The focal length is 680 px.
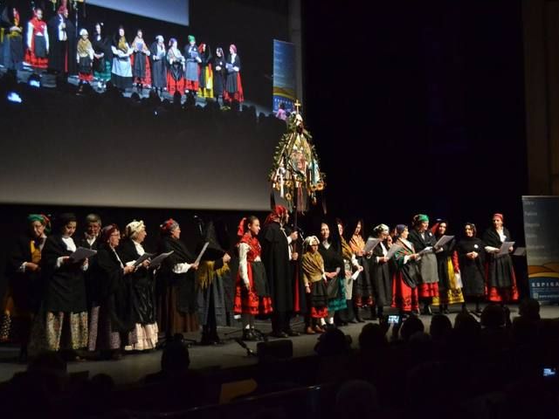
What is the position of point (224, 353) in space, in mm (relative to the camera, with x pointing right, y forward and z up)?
(-481, 5991, -1265)

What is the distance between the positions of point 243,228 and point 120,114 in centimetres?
209

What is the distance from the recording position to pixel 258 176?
9286mm

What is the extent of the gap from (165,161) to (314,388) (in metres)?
6.26

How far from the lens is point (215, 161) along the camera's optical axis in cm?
873

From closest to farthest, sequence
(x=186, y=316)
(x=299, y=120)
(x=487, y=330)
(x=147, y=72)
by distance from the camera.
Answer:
(x=487, y=330) → (x=186, y=316) → (x=147, y=72) → (x=299, y=120)

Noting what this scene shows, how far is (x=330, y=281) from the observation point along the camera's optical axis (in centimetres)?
751

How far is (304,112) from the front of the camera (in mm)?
10458

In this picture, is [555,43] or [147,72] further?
[555,43]

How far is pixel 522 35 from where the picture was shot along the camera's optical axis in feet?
34.5

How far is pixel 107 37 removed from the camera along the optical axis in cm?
748

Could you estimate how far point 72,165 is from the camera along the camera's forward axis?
7.38 m

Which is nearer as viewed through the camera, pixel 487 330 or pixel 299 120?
pixel 487 330

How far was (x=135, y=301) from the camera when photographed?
19.2 feet

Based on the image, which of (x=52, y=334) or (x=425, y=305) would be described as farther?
(x=425, y=305)

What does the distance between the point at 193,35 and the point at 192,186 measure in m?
1.86

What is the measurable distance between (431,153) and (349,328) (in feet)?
15.2

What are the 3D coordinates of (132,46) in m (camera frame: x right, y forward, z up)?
(-1.67, 7.70, 1.84)

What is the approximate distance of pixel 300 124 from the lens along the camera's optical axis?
30.9 feet

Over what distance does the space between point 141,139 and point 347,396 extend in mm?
6360

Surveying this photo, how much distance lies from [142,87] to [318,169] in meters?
2.89

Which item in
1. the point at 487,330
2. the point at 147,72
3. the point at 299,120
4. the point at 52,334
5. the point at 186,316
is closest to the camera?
the point at 487,330

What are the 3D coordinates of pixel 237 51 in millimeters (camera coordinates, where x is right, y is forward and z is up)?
(-557, 8955, 2085)
